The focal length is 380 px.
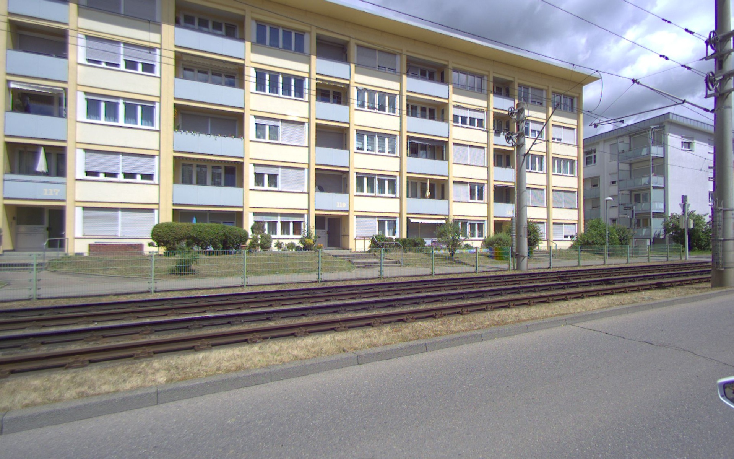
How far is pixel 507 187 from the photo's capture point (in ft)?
97.7

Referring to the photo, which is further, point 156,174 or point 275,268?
point 156,174

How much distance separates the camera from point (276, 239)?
65.2 ft

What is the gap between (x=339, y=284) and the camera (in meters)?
11.8

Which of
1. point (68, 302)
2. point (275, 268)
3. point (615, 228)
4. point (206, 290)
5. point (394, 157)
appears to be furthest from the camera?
point (615, 228)

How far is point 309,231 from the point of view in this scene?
20.4 m

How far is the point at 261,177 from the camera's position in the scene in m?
21.6

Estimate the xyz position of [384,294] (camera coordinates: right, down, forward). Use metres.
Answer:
(0.41, 1.69, 10.62)

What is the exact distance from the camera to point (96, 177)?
18016mm

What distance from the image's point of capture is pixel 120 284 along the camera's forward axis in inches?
439

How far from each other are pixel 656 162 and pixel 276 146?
41.2 metres

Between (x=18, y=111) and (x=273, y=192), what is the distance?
1154 cm

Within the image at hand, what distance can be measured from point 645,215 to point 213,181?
146ft

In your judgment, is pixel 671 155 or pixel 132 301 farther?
pixel 671 155

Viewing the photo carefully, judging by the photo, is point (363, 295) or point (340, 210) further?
point (340, 210)

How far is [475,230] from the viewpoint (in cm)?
2801

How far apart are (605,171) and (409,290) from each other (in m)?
46.0

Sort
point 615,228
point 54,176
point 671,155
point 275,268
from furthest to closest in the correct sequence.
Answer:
point 671,155 > point 615,228 > point 54,176 > point 275,268

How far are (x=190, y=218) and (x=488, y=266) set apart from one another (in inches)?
603

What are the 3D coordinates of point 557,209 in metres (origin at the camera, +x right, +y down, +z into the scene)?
(15.69, -1.82, 31.50)

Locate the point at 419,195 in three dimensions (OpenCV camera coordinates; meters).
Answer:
(3.34, -2.39, 25.44)

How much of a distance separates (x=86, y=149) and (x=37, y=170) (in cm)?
255

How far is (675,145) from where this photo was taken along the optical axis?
40.5 metres
